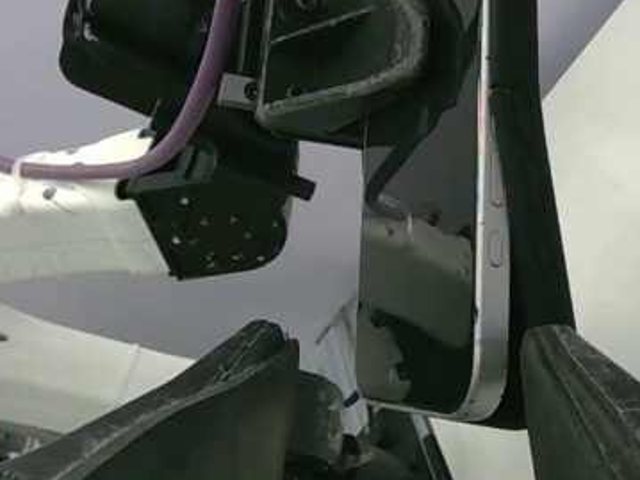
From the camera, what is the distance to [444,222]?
162 millimetres

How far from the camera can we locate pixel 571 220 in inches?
23.11

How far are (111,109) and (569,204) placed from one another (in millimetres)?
409

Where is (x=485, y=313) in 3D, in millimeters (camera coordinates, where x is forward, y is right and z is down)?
(144, 32, 14)

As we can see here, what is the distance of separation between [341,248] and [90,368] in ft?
1.21

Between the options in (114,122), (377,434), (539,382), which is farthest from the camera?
(114,122)

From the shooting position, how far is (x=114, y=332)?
828mm

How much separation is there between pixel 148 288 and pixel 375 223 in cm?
64.1

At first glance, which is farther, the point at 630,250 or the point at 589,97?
the point at 589,97

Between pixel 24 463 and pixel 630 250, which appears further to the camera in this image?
pixel 630 250

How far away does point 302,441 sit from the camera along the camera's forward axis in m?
0.51

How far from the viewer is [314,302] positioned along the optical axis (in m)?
0.84

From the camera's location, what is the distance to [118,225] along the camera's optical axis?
37.5 cm

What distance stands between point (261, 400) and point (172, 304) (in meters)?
0.72

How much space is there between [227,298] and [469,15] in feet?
2.26

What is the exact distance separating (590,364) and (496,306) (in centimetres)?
3.6

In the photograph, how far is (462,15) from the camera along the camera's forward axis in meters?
0.17

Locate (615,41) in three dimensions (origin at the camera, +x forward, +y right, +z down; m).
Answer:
(0.662, 0.265, -0.177)

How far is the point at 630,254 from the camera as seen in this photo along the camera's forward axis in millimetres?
510

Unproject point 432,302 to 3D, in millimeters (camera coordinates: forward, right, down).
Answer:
(165, 24, 13)

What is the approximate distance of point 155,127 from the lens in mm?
354

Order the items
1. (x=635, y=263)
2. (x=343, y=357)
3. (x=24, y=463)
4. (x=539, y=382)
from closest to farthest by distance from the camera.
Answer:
(x=24, y=463) → (x=539, y=382) → (x=635, y=263) → (x=343, y=357)
